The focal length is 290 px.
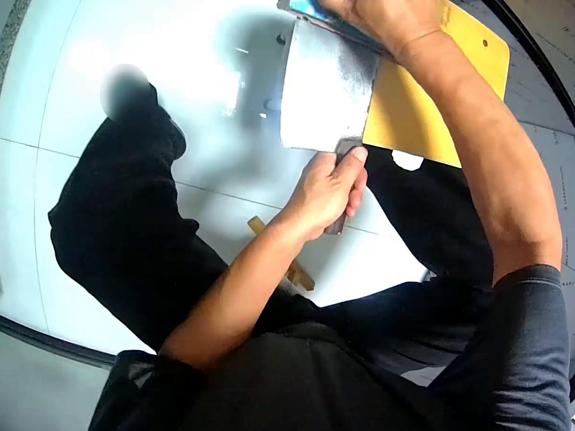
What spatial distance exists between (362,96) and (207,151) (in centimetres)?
49.3

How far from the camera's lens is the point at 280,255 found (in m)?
0.327

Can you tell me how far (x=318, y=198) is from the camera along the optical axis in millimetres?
311

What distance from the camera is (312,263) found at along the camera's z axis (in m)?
0.995

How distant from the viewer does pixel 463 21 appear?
31.2 centimetres

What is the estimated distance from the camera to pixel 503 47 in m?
0.339

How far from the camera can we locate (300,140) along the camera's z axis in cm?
32.8

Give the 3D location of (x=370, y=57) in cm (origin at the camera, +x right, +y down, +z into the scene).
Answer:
(9.7, -19.3, 30.7)

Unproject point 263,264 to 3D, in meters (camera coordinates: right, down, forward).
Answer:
(-0.028, 0.055, 0.325)

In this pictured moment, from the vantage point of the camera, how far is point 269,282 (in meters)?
0.339

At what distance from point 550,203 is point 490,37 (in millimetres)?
344

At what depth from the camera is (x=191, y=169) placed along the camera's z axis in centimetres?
73.0

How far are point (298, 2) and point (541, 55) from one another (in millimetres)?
493

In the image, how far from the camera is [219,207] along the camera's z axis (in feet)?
2.619

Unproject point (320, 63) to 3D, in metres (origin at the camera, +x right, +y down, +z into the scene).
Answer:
(0.035, -0.173, 0.299)
